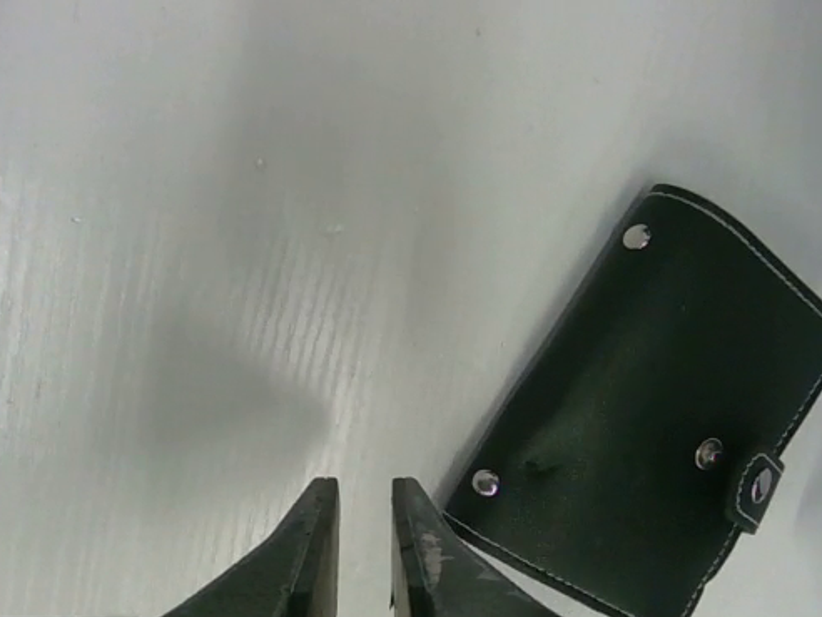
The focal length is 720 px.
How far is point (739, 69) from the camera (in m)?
0.193
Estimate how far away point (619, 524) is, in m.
0.195
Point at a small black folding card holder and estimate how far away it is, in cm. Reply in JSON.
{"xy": [620, 477], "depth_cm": 19.2}
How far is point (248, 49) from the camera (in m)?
0.151
